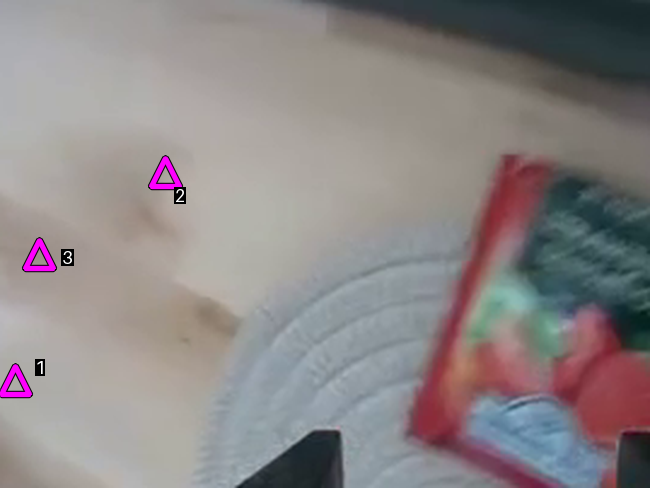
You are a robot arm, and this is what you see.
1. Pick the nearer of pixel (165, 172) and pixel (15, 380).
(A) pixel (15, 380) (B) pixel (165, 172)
B
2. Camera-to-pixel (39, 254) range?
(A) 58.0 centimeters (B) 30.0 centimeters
B
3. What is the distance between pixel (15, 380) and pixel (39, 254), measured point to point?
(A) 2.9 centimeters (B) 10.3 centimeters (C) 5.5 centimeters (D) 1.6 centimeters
C
